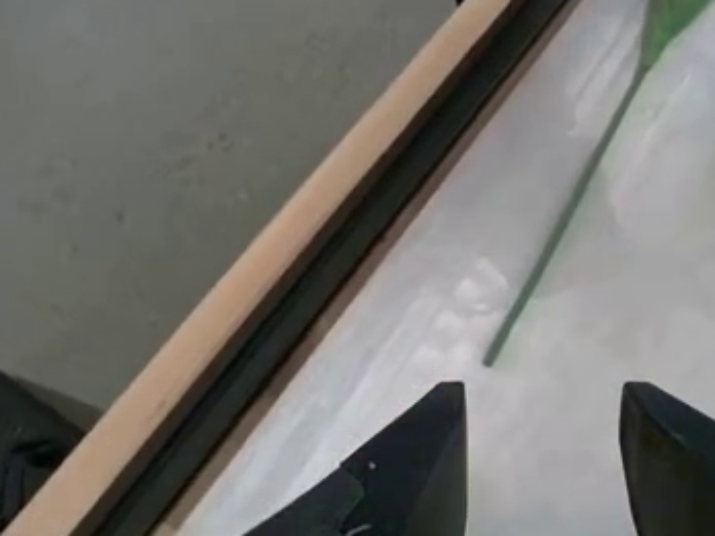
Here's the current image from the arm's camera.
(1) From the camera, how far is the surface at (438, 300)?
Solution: 29.5 cm
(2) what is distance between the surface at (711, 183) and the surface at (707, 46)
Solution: 8.5 cm
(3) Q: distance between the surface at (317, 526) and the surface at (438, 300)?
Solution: 23.7 cm
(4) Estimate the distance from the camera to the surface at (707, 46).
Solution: 33.9 cm
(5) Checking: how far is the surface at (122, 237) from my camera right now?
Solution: 118.8 cm
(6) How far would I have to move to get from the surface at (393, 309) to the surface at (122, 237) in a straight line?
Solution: 97.9 cm
